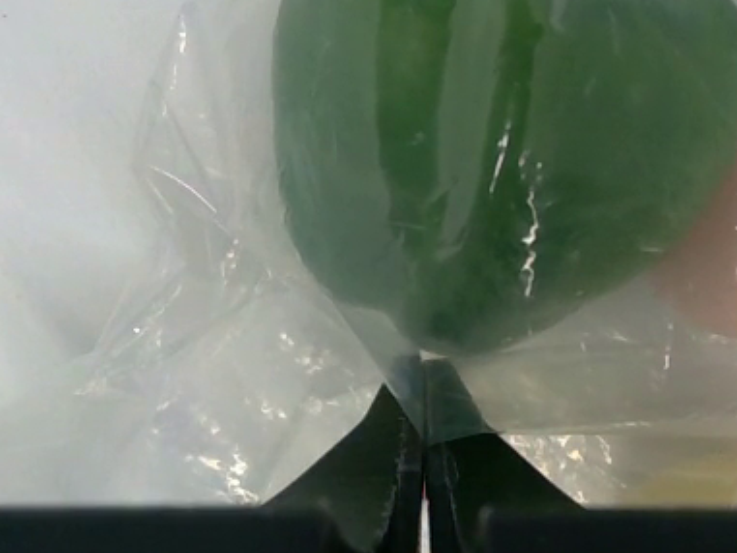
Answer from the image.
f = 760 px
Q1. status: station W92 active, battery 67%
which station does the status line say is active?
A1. Station W92

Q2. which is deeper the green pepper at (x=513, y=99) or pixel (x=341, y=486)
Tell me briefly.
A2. The green pepper at (x=513, y=99) is further.

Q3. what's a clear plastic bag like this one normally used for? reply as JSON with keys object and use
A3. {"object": "clear plastic bag", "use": "holding and protecting items such as produce"}

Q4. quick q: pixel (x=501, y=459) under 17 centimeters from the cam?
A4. yes

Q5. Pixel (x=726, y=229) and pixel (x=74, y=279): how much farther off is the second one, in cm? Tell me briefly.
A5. Estimated 7.0 centimeters.

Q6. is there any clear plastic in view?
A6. Yes, there's clear, crinkly plastic in view.

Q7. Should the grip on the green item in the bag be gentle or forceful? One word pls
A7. Gentle

